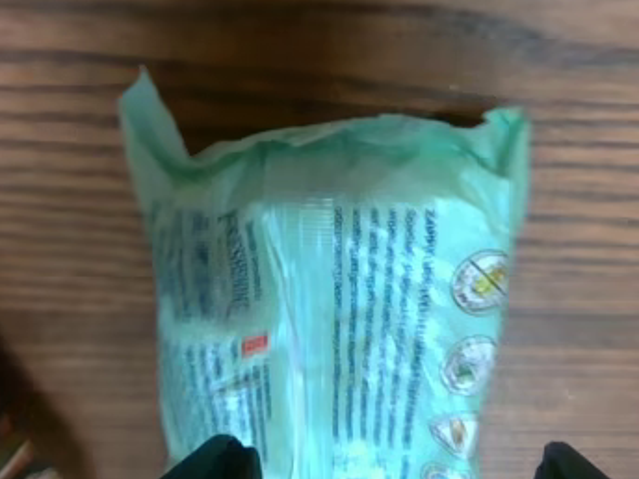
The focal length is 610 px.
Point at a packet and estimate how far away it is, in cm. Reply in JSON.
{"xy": [335, 227], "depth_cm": 10.0}
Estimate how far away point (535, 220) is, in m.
0.134
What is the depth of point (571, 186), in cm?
13.0
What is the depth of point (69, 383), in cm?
15.0
